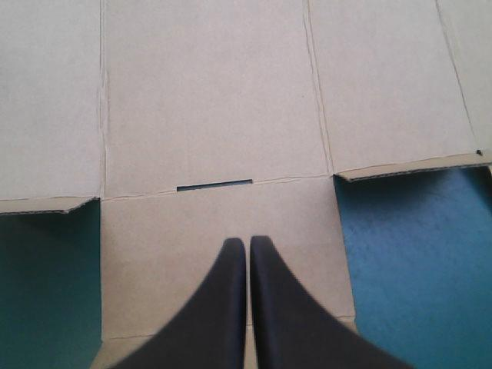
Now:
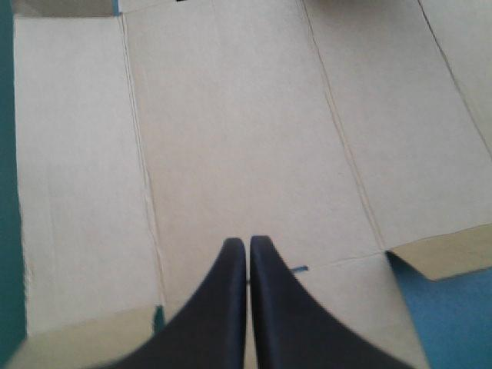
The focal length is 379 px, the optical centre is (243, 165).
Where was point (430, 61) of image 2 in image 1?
out of view
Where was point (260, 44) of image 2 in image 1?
out of view
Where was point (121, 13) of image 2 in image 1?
out of view
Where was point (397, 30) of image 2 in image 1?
out of view
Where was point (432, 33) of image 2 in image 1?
out of view
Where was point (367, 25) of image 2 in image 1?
out of view
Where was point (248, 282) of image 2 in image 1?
on the gripper
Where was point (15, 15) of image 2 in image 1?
out of view
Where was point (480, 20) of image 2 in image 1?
out of view
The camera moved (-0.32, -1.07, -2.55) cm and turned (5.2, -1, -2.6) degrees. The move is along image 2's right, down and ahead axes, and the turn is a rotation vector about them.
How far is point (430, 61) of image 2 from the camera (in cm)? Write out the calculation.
In image 1: out of view, so can't triangulate
Depth by eye ≈ 34.6 cm
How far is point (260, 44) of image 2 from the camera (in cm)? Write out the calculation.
In image 1: out of view, so can't triangulate
Depth by eye ≈ 37.3 cm
